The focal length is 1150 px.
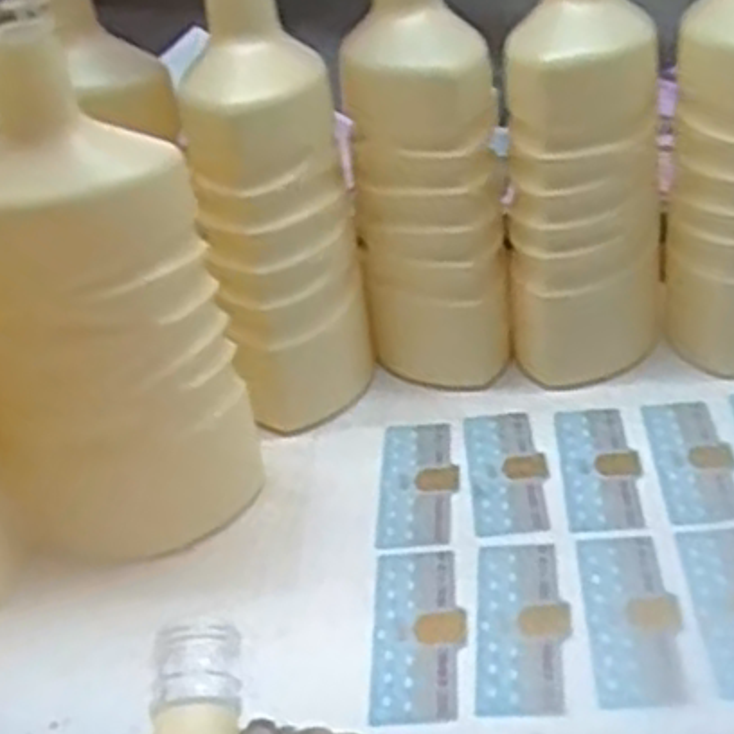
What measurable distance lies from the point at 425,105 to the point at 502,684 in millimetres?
272

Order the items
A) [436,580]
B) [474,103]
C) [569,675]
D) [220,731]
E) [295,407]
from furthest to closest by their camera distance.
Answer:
[295,407] > [474,103] > [436,580] > [569,675] > [220,731]

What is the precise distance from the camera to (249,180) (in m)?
0.55

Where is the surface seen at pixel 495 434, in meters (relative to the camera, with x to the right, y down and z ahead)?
(0.065, 0.034, 0.578)

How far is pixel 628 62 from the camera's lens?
0.54m

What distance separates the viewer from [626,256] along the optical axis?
1.936ft

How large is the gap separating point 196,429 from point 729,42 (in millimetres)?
295

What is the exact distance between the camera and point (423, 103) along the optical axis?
0.55 m

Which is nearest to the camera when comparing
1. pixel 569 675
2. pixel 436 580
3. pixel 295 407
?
pixel 569 675

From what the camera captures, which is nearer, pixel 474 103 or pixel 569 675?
pixel 569 675

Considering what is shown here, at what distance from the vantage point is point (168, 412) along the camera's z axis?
50.8cm

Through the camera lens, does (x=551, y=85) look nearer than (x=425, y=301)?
Yes

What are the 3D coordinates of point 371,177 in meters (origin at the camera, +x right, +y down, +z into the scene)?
(0.003, -0.096, 0.589)

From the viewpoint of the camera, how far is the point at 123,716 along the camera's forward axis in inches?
18.19

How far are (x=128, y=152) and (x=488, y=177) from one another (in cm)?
19.3

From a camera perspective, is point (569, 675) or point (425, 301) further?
point (425, 301)

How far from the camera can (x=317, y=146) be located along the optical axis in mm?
556

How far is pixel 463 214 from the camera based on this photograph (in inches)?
23.00

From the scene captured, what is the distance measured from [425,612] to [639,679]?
3.72 inches

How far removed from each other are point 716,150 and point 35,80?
30.4cm

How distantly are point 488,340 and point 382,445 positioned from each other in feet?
0.28

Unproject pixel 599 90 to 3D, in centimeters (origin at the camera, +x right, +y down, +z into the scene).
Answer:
(11.1, -13.1, 54.4)

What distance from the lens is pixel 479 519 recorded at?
1.711ft
